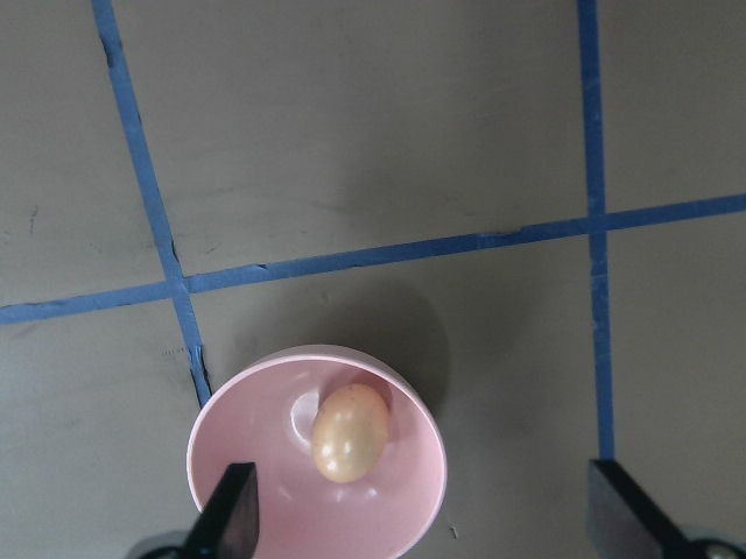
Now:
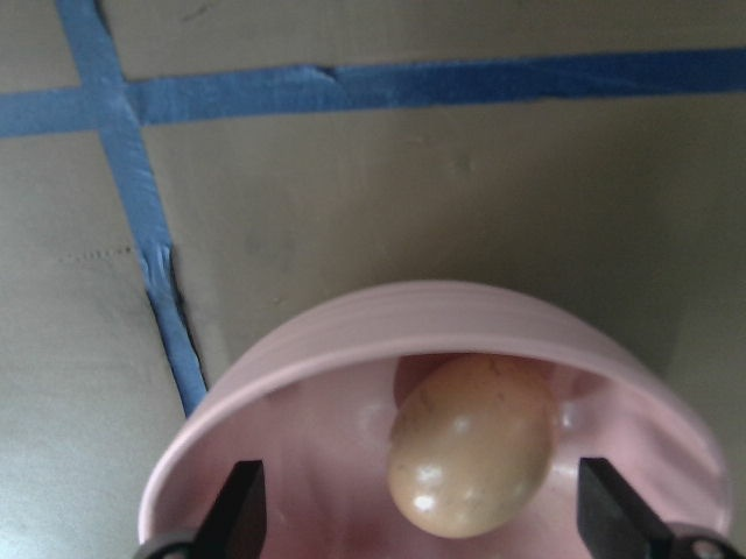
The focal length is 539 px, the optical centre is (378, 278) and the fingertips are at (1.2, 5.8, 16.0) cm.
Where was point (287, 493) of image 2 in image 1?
[268, 480]
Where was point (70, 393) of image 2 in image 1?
[151, 428]
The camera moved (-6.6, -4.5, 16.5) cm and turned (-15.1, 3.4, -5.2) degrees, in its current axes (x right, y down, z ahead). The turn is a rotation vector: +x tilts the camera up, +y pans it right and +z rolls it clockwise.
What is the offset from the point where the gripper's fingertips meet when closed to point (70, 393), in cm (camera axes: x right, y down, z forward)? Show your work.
Match in image 1: (151, 428)
Lens distortion: small
Without the rotation = (151, 428) rotated by (15.1, -3.4, 5.2) degrees = (114, 262)
Shift in y = 262 - 393 = -131 px
Pixels from centre = 262 - 278 = -16 px
Depth = (focal length · move down - pixels from centre · move ahead) / shift = (539 · (-4.5) - (-16) · 16.5) / (-131) = (-2425.5 - (-264)) / (-131) = -2161.5 / (-131) = 16.5 cm
Right of the camera = (x - centre x) · depth / focal length = (70 - 378) · 16.5 / 539 = -9.4 cm
Down from the camera = (y - centre y) · depth / focal length = (393 - 278) · 16.5 / 539 = 3.5 cm
From the fingertips = (right, down, depth) - fingertips = (-9.4, 3.5, 16.5) - (1.2, 5.8, 16.0) = (-10.6, -2.3, 0.5) cm
Between the fingers? no
